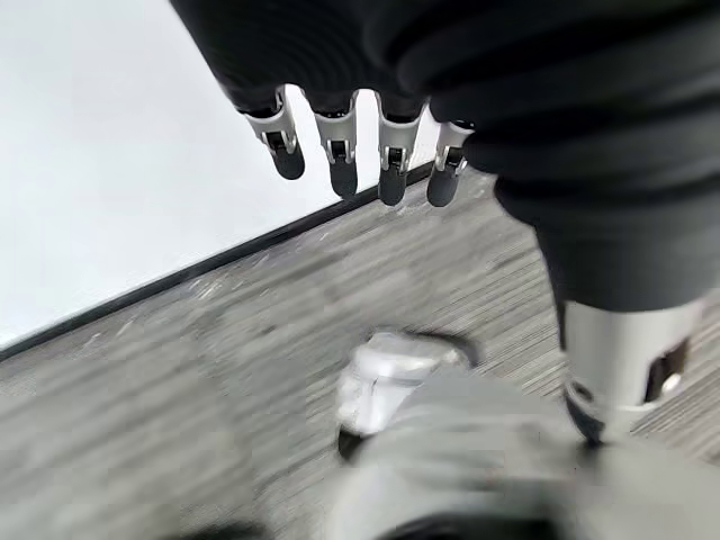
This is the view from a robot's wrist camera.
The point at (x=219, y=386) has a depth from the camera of 22.7 in.
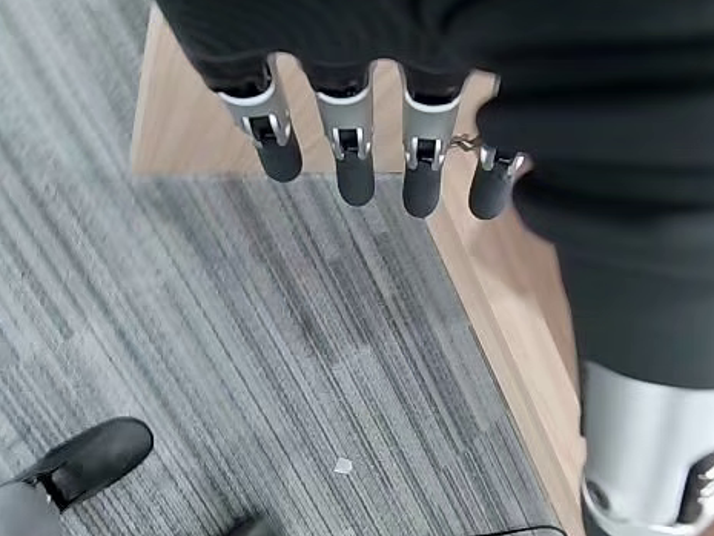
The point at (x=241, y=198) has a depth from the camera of 27.0 in.
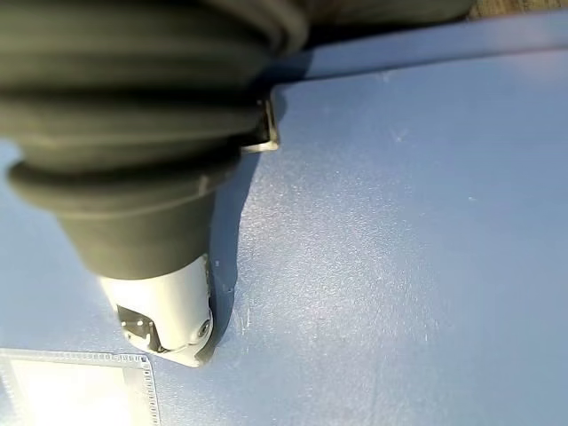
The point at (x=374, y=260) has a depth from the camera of 4.2 in.
